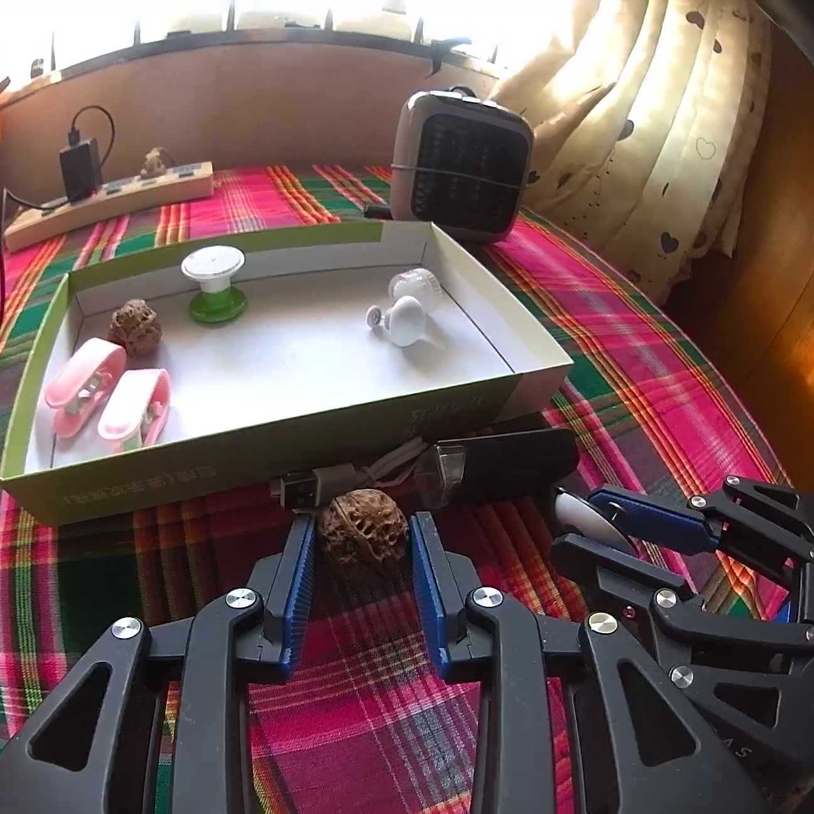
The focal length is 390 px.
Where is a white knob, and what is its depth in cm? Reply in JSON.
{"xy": [404, 320], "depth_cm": 18.6}
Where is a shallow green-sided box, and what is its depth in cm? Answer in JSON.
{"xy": [293, 386], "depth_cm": 17.4}
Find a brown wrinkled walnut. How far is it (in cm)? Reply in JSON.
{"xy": [362, 530], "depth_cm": 10.7}
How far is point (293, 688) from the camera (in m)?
0.10
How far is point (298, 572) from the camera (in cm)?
9.0
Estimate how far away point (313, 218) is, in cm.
30.3
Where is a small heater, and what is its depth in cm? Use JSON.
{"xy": [463, 151], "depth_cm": 24.0}
